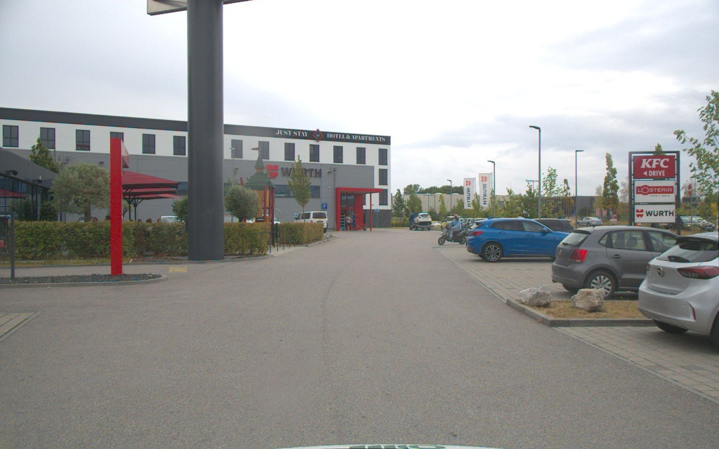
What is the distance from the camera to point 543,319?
9.44m

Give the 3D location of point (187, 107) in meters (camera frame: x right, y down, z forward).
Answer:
(-6.06, -3.70, 20.62)

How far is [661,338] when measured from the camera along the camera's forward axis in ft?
26.7

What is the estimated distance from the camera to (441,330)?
8.45m

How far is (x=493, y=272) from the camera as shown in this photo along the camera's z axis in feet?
57.4

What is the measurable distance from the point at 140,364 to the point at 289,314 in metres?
3.56

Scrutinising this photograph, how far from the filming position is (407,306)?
10.9 m

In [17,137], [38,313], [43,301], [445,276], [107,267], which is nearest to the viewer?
[38,313]

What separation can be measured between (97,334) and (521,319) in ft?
20.6

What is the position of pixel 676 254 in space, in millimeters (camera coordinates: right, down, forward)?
(4107, 431, 7969)

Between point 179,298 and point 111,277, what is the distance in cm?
385

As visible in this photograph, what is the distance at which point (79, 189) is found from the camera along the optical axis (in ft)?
66.4

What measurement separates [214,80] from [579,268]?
14.0 metres

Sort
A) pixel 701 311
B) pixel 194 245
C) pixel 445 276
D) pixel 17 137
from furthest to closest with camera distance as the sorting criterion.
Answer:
pixel 17 137 > pixel 194 245 > pixel 445 276 > pixel 701 311

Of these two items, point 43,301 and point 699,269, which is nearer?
point 699,269

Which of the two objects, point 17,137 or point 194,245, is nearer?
point 194,245

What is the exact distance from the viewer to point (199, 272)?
16.8m

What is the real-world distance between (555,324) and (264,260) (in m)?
13.3

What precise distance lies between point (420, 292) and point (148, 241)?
12.7 meters

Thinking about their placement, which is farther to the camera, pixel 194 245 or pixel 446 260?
pixel 446 260

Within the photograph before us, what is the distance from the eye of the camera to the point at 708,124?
21.1 metres

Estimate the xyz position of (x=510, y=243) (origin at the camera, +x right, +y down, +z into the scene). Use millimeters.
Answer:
(5216, 765, 21732)

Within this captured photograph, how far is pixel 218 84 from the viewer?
2087 cm
